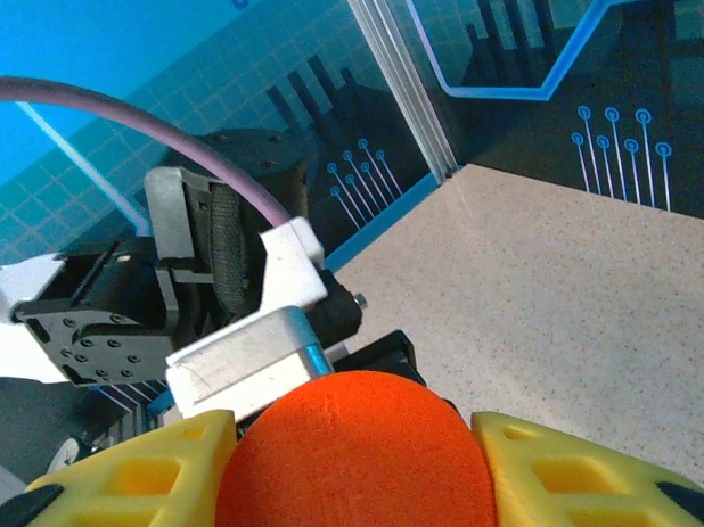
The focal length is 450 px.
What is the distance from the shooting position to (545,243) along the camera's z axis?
0.59 meters

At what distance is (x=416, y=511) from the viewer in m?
0.07

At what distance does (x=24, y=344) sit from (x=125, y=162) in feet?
1.63

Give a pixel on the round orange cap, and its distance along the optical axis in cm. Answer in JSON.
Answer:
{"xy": [354, 459], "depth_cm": 7.7}

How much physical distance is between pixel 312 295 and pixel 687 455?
373 mm

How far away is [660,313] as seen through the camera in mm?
443

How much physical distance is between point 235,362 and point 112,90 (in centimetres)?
64.2

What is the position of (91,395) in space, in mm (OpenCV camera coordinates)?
(-449, 228, 757)

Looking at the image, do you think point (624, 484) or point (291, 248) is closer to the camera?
point (624, 484)

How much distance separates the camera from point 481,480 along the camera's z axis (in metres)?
0.07

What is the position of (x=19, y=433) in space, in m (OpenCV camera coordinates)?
(-0.550, 0.281, 0.724)

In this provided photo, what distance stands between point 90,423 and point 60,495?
2.844ft

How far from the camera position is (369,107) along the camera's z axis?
800mm

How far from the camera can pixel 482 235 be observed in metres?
0.67

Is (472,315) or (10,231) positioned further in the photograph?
(10,231)

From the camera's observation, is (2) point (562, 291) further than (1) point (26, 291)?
Yes

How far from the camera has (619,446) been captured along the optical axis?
0.38 metres

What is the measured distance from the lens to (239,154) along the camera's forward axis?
20.4cm
